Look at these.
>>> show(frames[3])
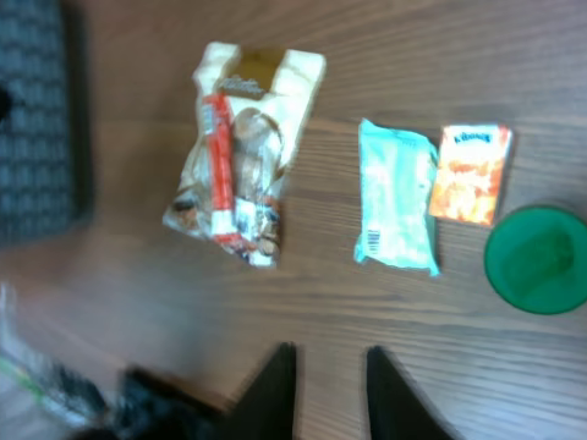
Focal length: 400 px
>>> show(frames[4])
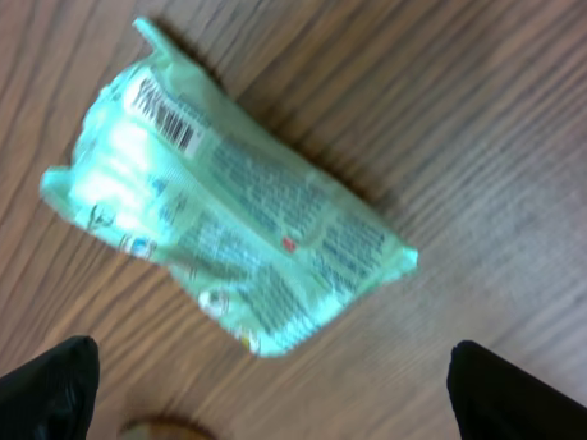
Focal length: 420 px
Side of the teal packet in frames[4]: left.
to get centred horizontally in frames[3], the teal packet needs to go left.
